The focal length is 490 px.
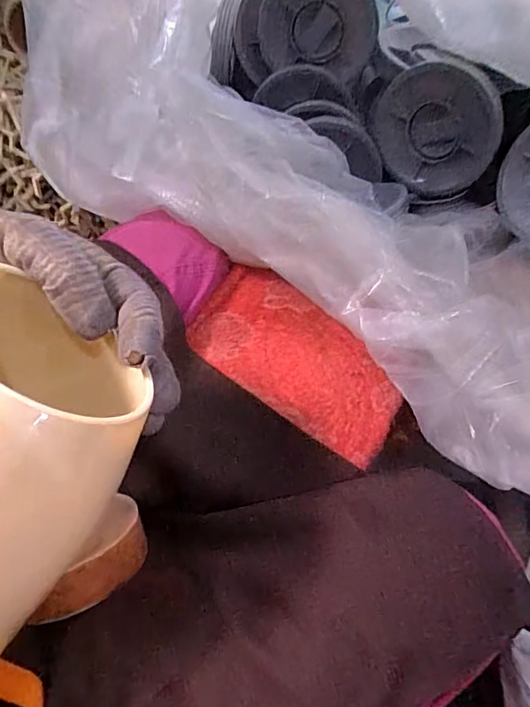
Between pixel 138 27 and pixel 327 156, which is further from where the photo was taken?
pixel 138 27

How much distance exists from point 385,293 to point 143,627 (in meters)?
0.282

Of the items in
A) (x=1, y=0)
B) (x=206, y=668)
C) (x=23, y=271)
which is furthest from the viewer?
(x=1, y=0)

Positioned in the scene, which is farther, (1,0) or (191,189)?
(1,0)

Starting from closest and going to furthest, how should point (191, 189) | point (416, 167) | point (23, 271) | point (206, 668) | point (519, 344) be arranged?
point (23, 271) → point (206, 668) → point (519, 344) → point (191, 189) → point (416, 167)

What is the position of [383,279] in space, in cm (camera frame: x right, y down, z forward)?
(9.2, -5.8, 38.3)

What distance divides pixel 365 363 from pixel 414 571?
172 millimetres

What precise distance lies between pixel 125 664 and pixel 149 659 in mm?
15

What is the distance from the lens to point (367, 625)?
281 millimetres

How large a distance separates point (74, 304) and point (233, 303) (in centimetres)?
21.6

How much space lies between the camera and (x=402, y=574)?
0.290 m

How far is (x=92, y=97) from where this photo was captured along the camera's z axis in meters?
0.522

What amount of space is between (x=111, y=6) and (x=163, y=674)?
59.2 cm

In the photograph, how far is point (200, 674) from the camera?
0.271 meters

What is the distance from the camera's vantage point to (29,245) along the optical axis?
0.729ft

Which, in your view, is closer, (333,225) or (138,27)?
(333,225)

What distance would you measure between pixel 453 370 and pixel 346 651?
0.653 feet

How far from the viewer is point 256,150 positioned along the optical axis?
1.313 ft

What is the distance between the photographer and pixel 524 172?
495 millimetres

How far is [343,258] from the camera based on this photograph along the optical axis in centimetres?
38.5

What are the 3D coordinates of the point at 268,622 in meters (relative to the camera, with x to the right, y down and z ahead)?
(0.002, 0.155, 0.283)

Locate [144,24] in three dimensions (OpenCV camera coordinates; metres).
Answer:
(-0.117, -0.318, 0.476)

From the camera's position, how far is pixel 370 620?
0.282 metres
